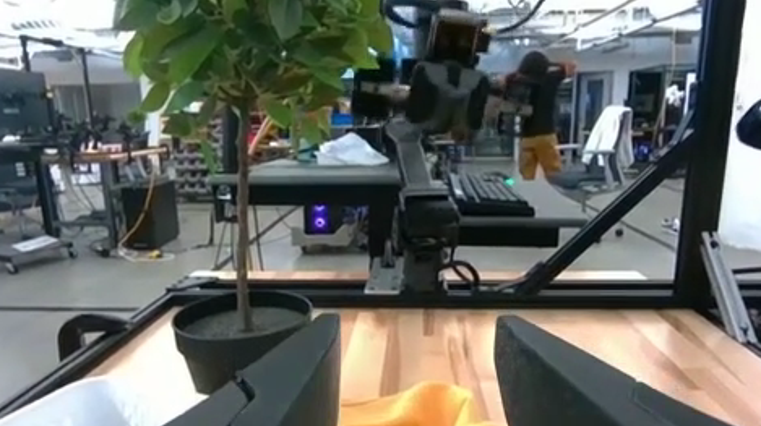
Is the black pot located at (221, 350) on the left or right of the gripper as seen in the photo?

left

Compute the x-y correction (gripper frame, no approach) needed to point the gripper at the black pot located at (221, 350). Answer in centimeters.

13.7 cm to the left, 18.0 cm down

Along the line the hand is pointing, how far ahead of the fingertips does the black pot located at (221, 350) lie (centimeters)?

28.8 cm

